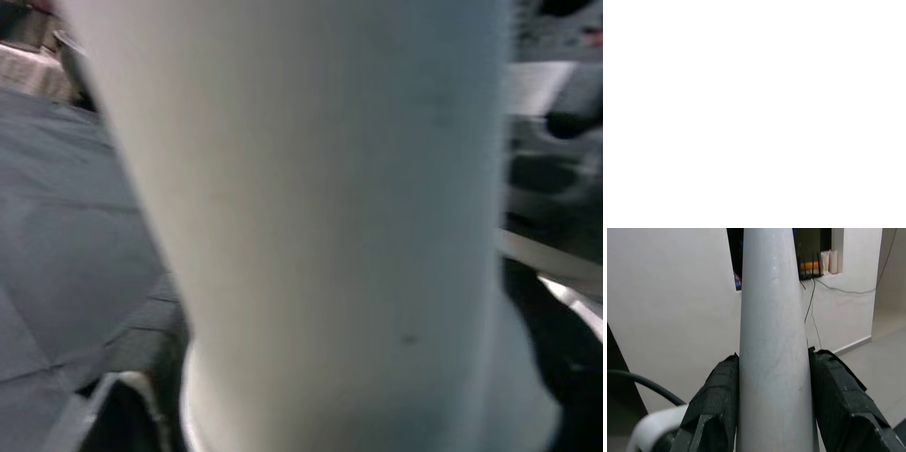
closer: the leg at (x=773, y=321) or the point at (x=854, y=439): the point at (x=854, y=439)
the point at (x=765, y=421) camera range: 0.075 m
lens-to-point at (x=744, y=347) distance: 0.089 m
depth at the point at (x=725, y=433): 0.063 m
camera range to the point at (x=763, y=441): 0.074 m
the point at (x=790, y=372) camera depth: 0.082 m
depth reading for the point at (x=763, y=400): 0.078 m
